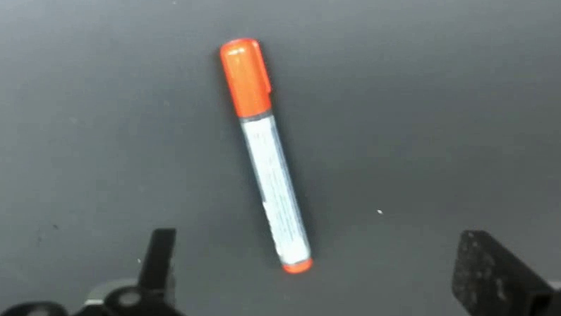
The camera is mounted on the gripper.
- the spot at pixel [84, 291] depth: 30.2 cm.
- the spot at pixel [483, 24] depth: 27.7 cm.
- the spot at pixel [125, 197] depth: 28.6 cm.
- the spot at pixel [59, 3] depth: 25.2 cm.
- the spot at pixel [440, 290] depth: 32.3 cm.
